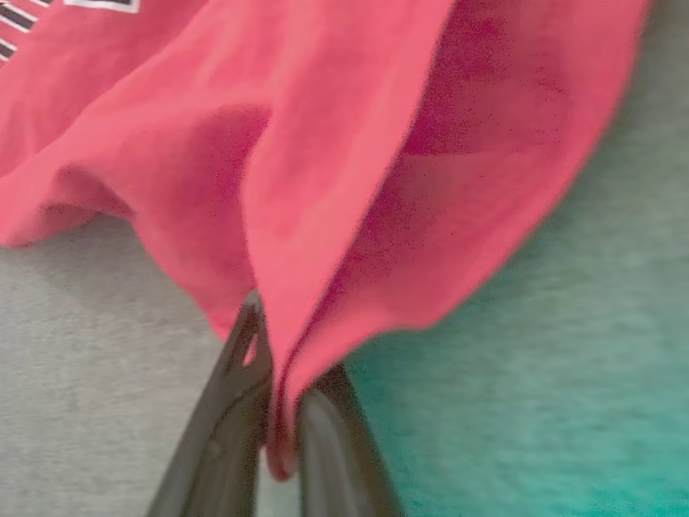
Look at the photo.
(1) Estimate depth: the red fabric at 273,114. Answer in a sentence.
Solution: I'd say 3.9 inches.
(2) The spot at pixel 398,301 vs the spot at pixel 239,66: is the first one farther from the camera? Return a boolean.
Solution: false
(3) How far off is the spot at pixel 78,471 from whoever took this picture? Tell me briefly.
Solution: Looks like 4.5 inches.
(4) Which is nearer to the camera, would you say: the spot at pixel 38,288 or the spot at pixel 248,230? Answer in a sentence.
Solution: The spot at pixel 248,230 sits closer.
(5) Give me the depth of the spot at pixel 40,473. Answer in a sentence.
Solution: Its depth is about 4.7 inches.
